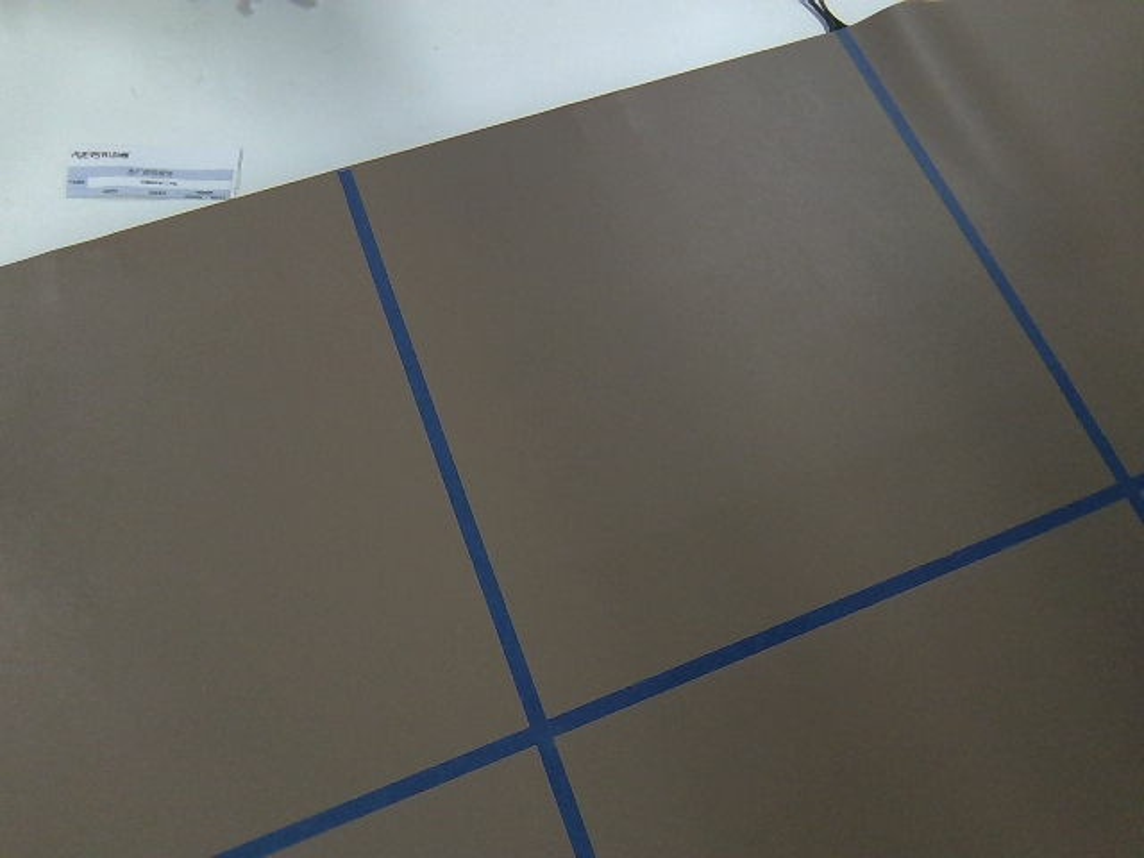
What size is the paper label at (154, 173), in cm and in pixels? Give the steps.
Actual span ≈ 14.0 cm
Endpoints: (68, 173), (238, 173)
Span in pixels = 238 - 68 = 170 px
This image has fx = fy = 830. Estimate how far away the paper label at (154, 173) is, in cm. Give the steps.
Depth = focal length · actual span / span in pixels = 830 · 14.0 / 170 = 68.4 cm
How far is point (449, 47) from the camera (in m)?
0.756
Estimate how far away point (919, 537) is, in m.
0.514
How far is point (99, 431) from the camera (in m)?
0.515
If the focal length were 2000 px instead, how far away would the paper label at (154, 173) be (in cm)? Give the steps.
Depth = focal length · actual span / span in pixels = 2000 · 14.0 / 170 = 164.7 cm
